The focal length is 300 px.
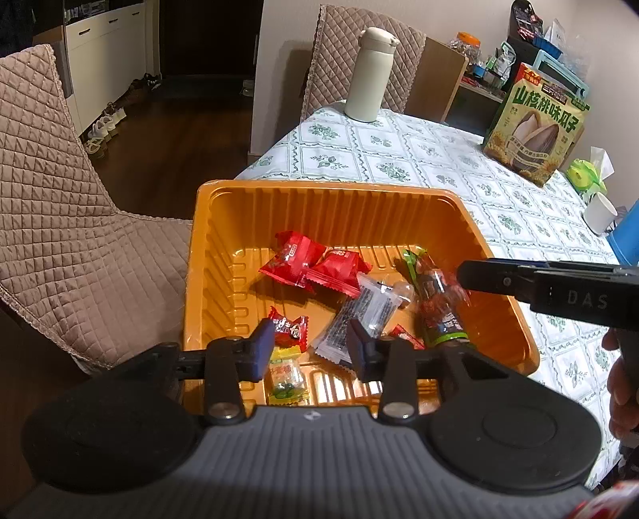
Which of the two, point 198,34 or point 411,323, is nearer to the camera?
point 411,323

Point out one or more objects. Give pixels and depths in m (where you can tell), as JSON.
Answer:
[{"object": "small red candy", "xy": [288, 329], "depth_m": 0.225}, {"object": "large sunflower-seed bag", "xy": [535, 128], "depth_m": 0.458}, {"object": "orange plastic tray", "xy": [320, 186], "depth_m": 0.270}, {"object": "yellow-green candy", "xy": [286, 375], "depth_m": 0.207}, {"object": "cream flask", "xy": [366, 76], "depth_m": 0.465}, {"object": "white cup", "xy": [601, 214]}]

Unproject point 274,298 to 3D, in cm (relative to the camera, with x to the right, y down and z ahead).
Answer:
(-3.4, 4.1, 26.1)

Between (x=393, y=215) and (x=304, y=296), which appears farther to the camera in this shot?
(x=393, y=215)

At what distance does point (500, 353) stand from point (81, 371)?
113.8 centimetres

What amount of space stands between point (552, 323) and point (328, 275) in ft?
1.06

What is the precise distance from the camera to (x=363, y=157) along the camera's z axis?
1.451 ft

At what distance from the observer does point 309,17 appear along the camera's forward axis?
3.247 ft

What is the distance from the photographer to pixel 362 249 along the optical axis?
0.32 meters

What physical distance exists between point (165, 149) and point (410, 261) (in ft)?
5.84

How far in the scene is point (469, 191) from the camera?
447 millimetres

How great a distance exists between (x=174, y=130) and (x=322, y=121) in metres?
1.70

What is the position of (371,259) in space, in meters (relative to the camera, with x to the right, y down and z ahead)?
(0.063, 0.007, 0.310)

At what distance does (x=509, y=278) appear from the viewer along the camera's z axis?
144mm

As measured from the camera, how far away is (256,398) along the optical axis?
7.99 inches

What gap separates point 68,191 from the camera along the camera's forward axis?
49.8cm

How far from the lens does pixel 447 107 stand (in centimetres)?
97.1

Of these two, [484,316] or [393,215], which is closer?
[484,316]
